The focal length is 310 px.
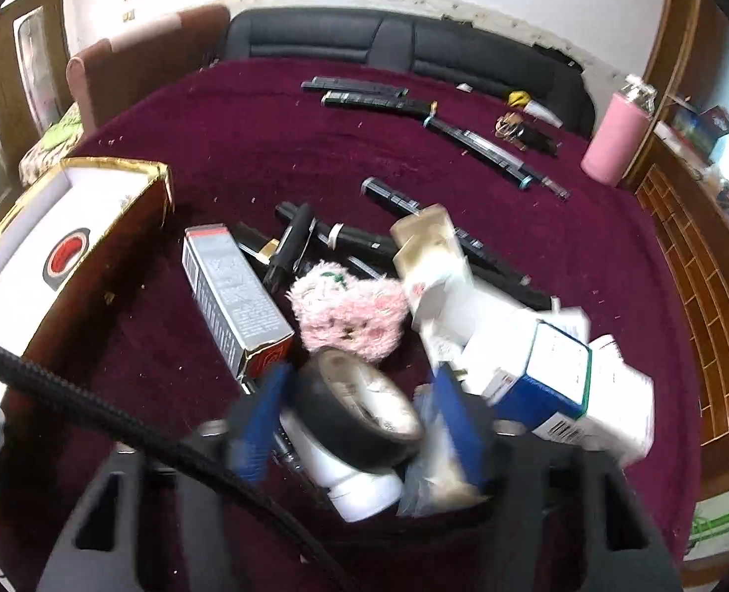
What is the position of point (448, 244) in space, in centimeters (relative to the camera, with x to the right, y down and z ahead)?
(4.0, -2.4, 13.9)

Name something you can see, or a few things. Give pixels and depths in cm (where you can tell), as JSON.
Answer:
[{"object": "black tape roll", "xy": [345, 427], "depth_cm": 9.5}, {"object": "pink flask", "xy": [618, 139]}, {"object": "white pill bottle", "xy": [360, 486], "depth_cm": 10.0}, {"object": "grey carton", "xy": [236, 297], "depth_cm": 14.3}, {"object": "blue-and-white medicine box", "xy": [554, 377]}]

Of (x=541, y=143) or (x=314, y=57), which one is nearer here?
(x=541, y=143)

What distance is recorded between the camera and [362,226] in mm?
215

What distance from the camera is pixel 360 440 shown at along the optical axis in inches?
3.73

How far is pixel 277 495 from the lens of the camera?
4.57 inches

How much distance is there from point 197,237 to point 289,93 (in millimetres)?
320

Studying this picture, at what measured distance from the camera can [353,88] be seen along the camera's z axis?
358 mm

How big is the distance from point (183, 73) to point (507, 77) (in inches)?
58.05

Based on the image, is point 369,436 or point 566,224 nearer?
point 369,436

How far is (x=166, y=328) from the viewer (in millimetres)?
155

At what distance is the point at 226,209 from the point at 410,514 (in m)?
0.229

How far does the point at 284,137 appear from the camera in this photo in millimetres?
281

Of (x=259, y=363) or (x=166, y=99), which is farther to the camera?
(x=166, y=99)

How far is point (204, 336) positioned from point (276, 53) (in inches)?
57.64

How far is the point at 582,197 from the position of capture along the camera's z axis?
0.950 ft

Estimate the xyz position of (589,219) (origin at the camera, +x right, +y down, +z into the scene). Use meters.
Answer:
(0.250, -0.083, 0.266)

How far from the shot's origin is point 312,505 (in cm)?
11.6
